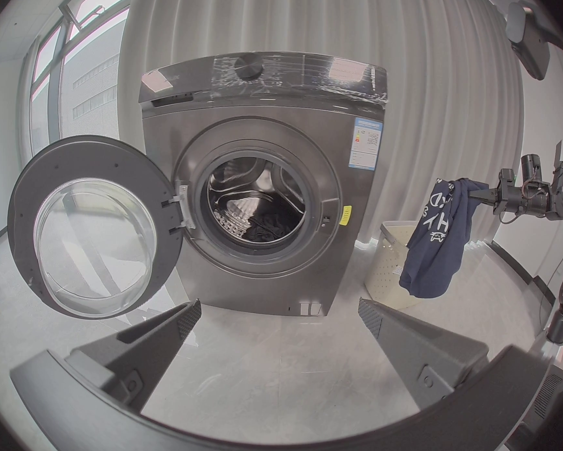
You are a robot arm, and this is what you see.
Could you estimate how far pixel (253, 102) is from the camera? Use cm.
29.1

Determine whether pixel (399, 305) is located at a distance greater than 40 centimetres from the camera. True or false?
true

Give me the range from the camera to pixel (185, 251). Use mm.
500

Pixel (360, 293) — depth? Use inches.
30.5

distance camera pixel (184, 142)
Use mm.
336

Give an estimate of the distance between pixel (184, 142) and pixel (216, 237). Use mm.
275

